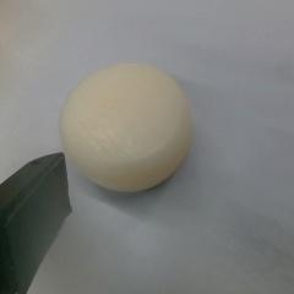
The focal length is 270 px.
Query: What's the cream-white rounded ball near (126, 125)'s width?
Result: around 6.4 cm
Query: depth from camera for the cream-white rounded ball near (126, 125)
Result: around 12.6 cm
